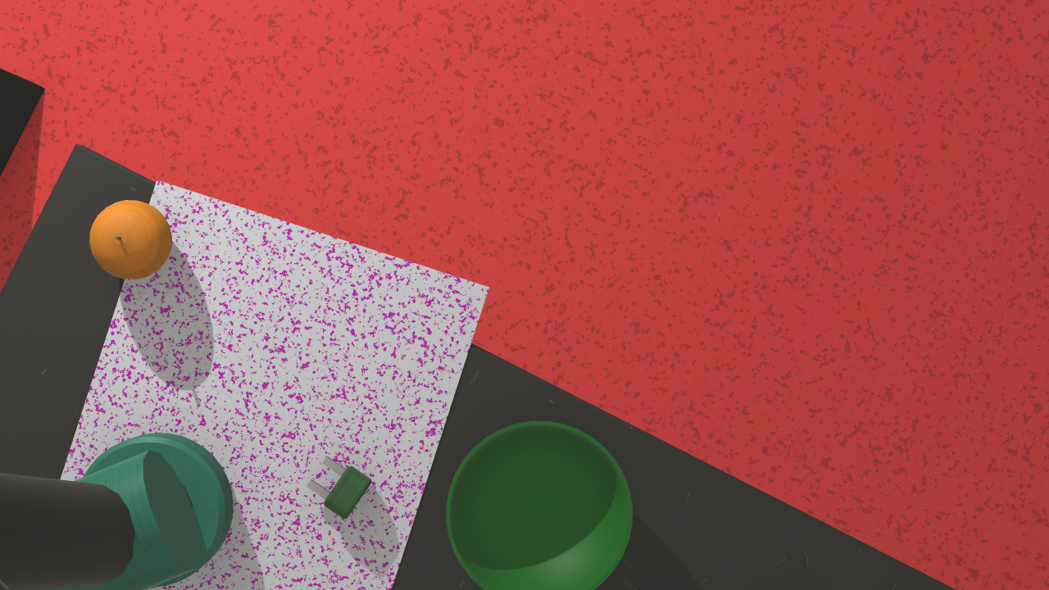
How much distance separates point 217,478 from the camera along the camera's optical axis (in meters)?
1.011

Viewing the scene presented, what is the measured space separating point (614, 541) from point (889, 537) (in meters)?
0.838

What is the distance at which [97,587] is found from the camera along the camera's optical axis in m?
0.877

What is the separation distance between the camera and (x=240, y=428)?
1042 mm

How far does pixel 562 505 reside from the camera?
103.9 cm

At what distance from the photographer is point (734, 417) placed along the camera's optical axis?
172.8 cm

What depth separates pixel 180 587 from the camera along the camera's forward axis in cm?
104.2

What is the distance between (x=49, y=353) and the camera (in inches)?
41.05

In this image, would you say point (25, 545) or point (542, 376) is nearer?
point (25, 545)

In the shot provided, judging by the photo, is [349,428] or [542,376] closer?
[349,428]

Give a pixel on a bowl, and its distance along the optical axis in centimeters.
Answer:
[539,510], 103.9 centimeters

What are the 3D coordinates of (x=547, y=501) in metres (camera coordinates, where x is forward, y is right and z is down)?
(1.039, 0.018, 0.164)

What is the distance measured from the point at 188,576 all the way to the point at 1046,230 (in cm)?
122.5

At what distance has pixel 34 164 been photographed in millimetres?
1727

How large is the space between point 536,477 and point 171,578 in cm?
29.1

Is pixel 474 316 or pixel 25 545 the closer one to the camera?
pixel 25 545

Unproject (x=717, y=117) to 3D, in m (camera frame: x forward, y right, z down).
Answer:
(1.727, 0.254, -0.234)

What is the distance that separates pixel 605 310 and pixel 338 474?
754mm
